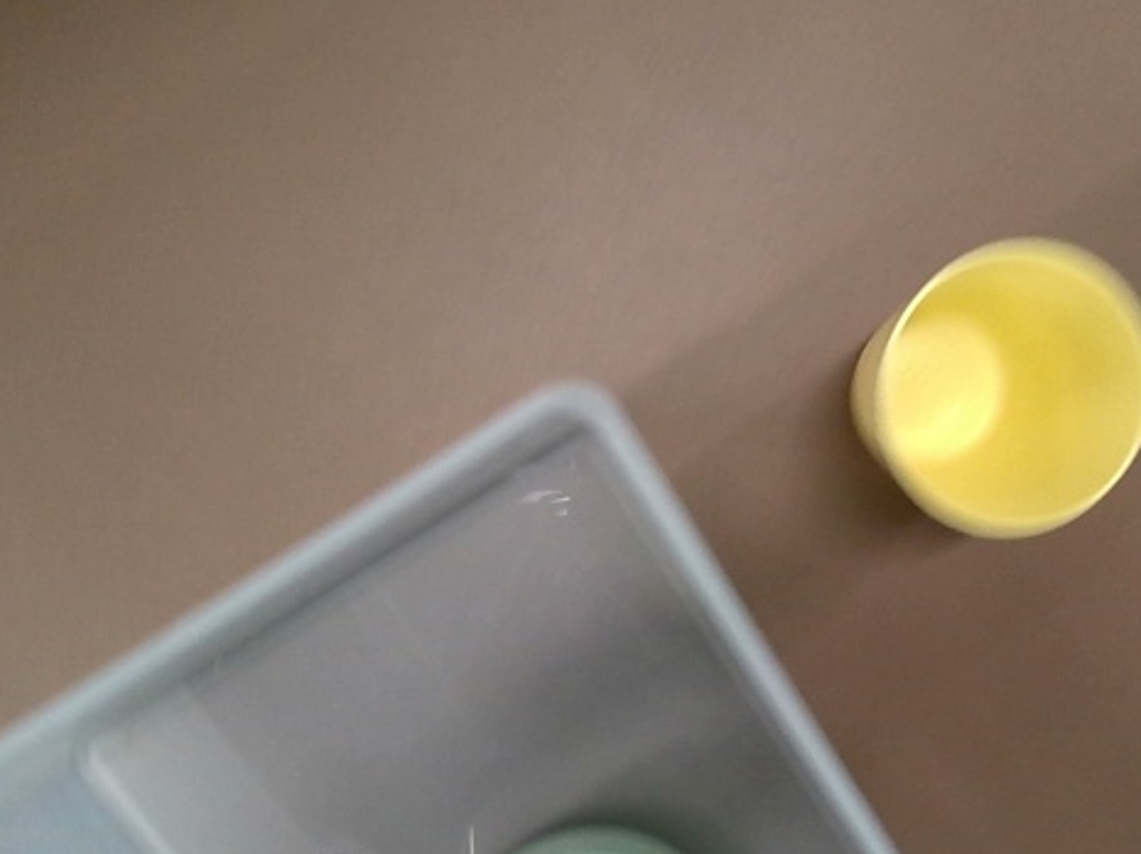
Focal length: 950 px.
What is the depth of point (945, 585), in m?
0.348
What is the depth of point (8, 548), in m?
0.320
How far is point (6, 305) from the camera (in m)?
0.311
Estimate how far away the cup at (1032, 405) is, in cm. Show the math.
Real size ≈ 8.7 cm
Edges: (923, 291), (1110, 486)
Size in pixels = sqrt((1110 - 923)^2 + (486 - 291)^2) = 270 px
Depth = focal length * real size / size in pixels = 950 * 8.7 / 270 = 30.6 cm
